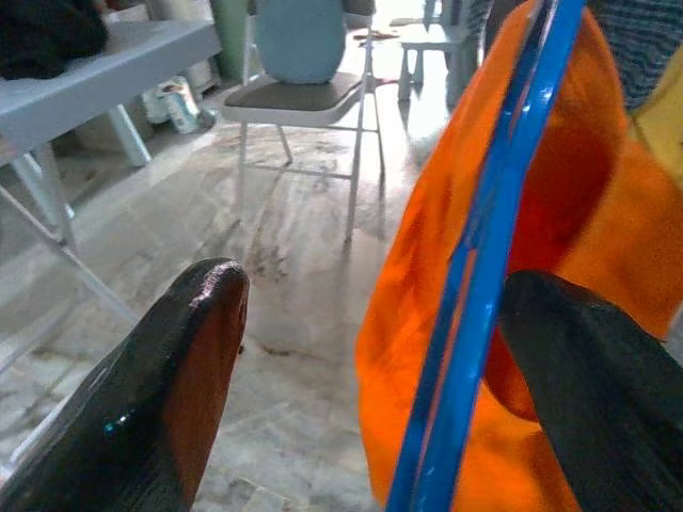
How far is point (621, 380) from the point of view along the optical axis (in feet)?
0.204

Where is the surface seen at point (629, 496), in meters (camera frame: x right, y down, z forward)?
(0.040, 0.034, 0.060)

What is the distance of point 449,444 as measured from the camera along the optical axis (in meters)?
0.079

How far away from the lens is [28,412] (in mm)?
1008

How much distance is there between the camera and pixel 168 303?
0.248ft

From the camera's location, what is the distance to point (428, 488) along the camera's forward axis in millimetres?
77

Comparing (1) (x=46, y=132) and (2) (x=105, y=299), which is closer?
(1) (x=46, y=132)

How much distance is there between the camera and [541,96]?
0.333 feet

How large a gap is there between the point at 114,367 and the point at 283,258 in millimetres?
1286

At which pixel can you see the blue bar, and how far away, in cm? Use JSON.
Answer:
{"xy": [485, 266], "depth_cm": 9.0}

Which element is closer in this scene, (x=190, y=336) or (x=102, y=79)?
(x=190, y=336)

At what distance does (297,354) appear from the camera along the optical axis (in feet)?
3.488

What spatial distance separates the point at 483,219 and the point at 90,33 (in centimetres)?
63.6

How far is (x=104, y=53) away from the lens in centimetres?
56.8

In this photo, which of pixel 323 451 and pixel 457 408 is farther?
pixel 323 451

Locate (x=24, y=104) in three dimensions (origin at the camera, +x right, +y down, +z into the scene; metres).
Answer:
(-0.323, -0.152, 0.440)

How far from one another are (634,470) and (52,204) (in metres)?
0.986

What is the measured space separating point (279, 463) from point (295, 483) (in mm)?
53
